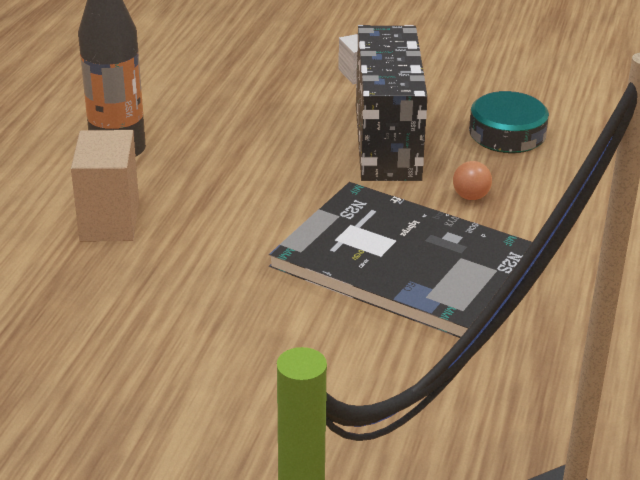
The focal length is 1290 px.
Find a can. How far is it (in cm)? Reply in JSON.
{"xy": [508, 122], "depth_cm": 139.0}
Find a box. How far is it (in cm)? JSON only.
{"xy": [105, 185], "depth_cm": 122.4}
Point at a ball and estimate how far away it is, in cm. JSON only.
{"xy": [472, 180], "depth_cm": 130.2}
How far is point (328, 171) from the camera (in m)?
1.37
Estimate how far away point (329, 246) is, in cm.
123.3
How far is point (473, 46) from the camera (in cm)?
161.6
